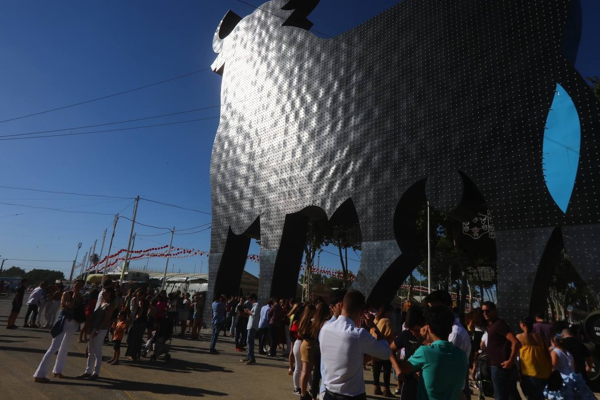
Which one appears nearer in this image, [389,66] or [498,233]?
[498,233]

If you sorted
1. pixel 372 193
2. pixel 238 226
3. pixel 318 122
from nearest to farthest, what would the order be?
pixel 372 193 → pixel 318 122 → pixel 238 226

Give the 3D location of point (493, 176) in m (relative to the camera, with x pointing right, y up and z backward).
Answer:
(4.43, 0.53, -8.49)

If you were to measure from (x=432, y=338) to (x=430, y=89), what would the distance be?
860cm

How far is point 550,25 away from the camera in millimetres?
8228

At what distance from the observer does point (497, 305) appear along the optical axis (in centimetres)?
778

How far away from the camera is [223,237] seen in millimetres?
16549

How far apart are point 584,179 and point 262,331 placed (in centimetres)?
891

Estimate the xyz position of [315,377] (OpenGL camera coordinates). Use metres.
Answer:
(0.24, -2.74, -5.78)

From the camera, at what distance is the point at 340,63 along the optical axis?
1307 cm

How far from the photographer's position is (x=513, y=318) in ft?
24.8

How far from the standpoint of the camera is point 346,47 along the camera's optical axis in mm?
13069

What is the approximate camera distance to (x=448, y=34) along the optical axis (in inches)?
402

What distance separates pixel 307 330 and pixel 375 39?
32.4ft

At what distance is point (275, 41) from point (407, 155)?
879cm

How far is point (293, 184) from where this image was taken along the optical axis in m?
13.5

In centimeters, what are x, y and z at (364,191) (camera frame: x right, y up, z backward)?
(192, 25, -1111)

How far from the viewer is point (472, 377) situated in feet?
27.8

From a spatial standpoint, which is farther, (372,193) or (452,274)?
(452,274)

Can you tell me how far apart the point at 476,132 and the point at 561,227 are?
2879 millimetres

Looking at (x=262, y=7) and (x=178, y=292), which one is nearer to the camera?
(x=178, y=292)

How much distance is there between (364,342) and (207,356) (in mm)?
7958

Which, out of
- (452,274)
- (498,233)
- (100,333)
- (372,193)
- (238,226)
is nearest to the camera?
(100,333)
